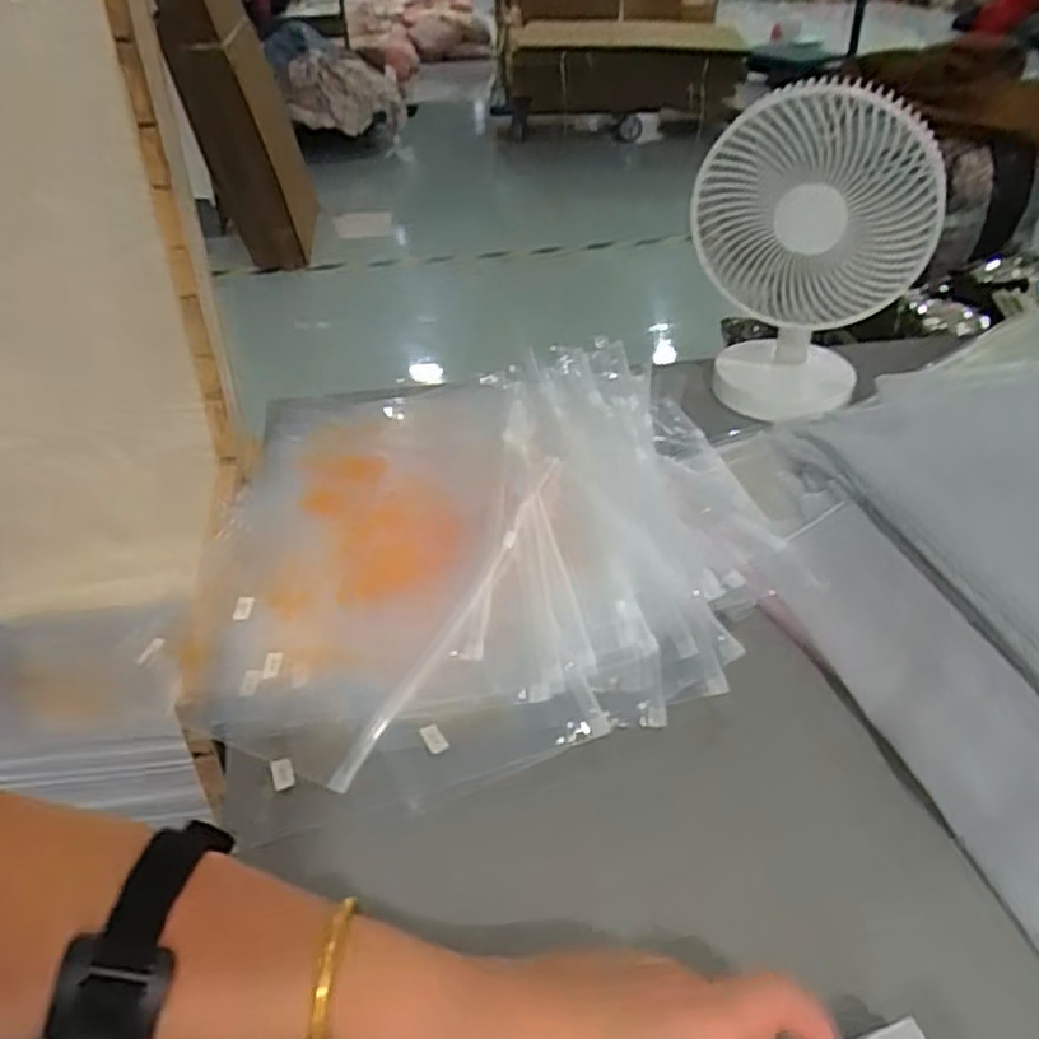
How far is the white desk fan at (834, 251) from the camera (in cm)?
70.5
